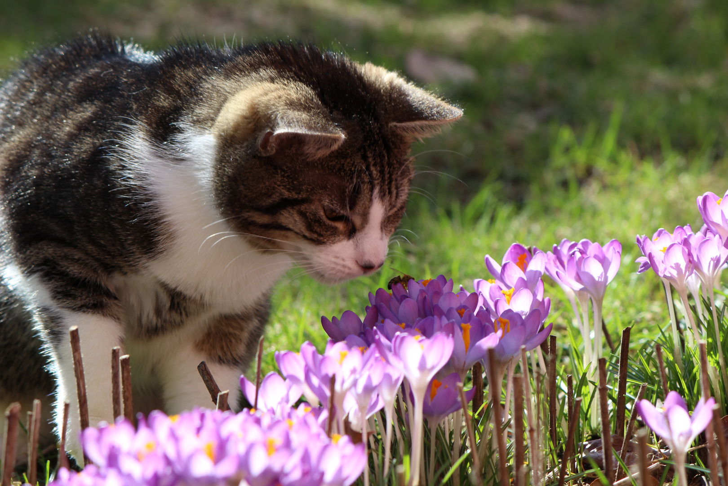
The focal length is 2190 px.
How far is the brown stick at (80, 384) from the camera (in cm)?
120.9
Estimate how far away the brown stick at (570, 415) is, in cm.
125.8
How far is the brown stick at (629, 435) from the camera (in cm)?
123.5
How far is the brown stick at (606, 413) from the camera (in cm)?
119.5
